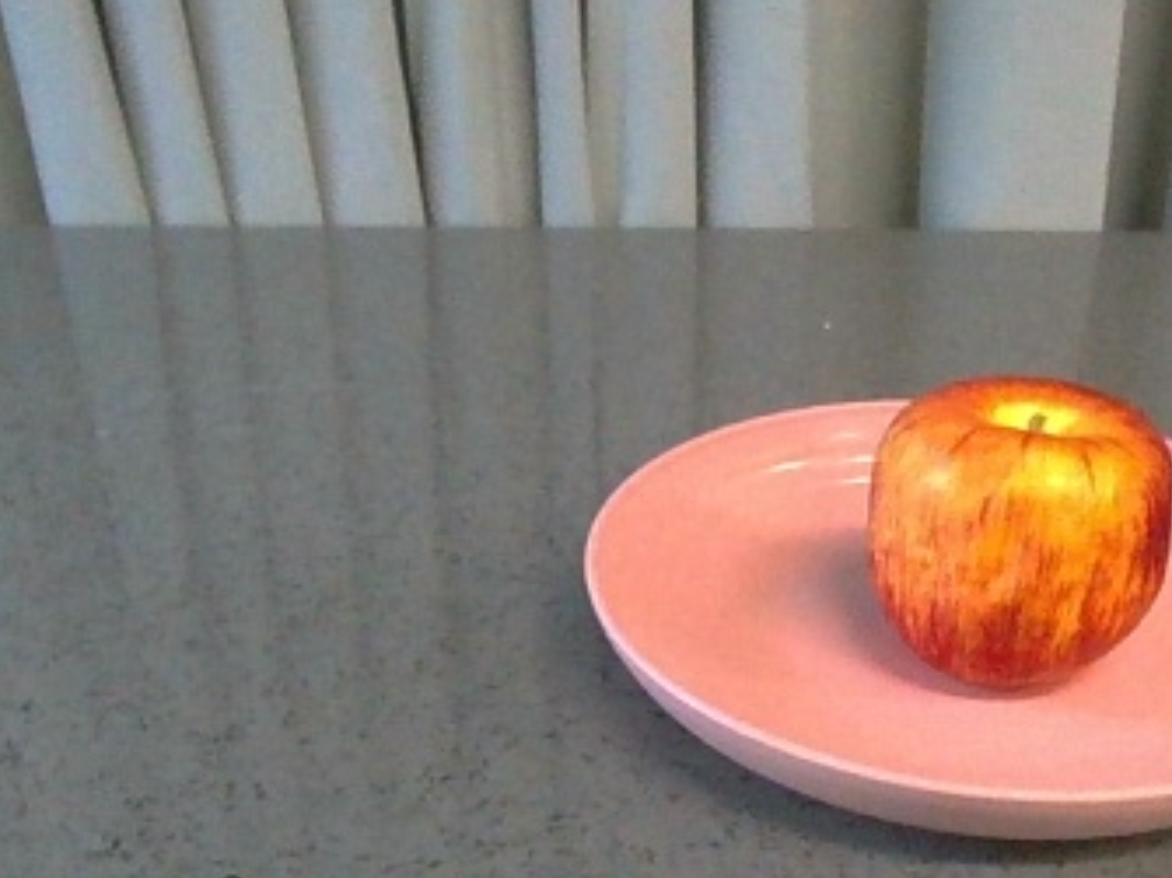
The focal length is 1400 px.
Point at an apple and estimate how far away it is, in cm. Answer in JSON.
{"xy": [1016, 529], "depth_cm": 29.2}
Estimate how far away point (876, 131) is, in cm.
71.2
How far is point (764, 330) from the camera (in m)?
0.58
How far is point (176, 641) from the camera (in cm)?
36.0
